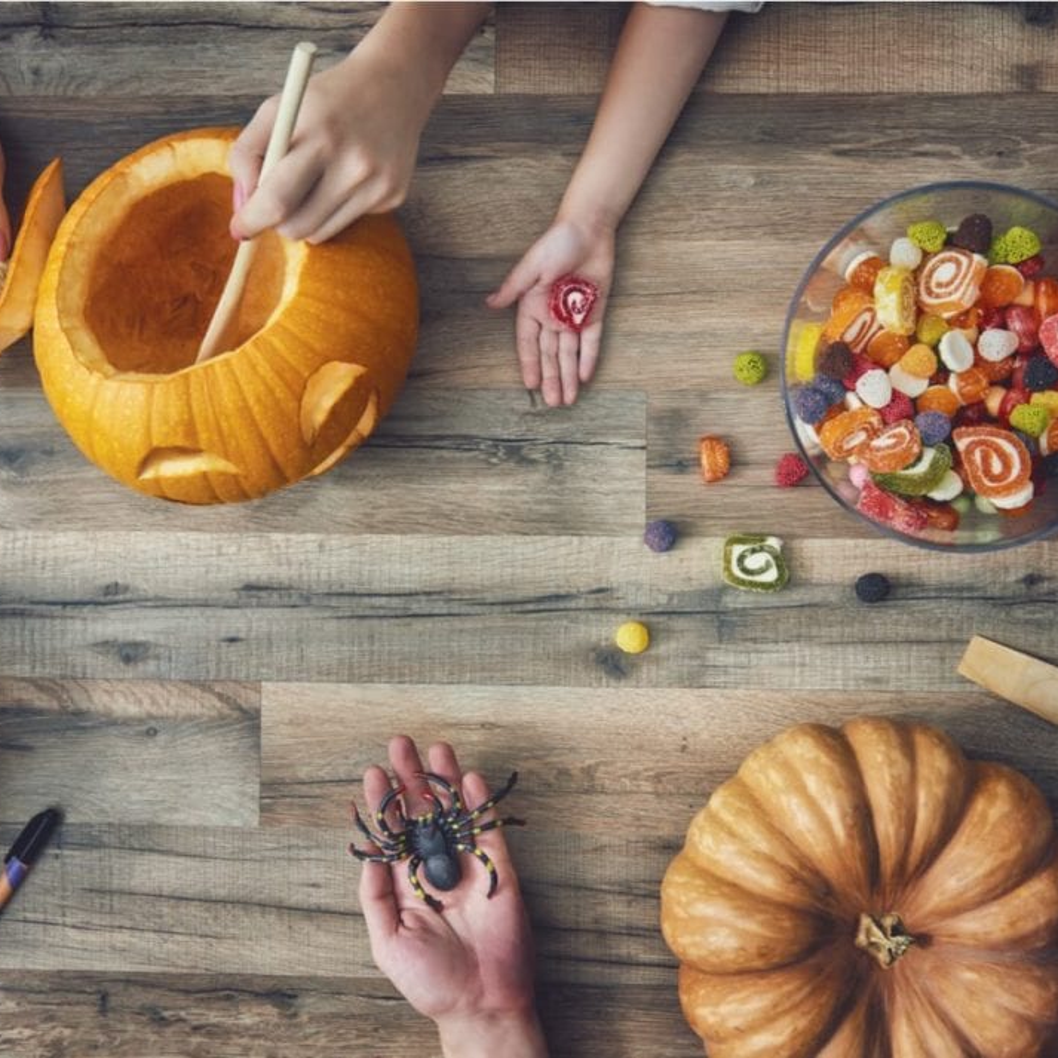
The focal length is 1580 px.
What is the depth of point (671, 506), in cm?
98.5
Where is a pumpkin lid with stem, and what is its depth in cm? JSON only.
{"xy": [15, 275], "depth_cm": 90.5}
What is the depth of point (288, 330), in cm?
85.3
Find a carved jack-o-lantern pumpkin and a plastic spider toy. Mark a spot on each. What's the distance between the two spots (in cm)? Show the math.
Carved jack-o-lantern pumpkin: at (162, 318), depth ≈ 91.6 cm
Plastic spider toy: at (432, 837), depth ≈ 94.9 cm
Difference in the image plane ≈ 34.5 cm
Depth difference = 94.9 − 91.6 = 3.3 cm
Total distance = √(difference in the image plane² + depth difference²) = √(34.5² + 3.3²) = 34.7 cm
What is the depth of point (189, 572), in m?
1.005
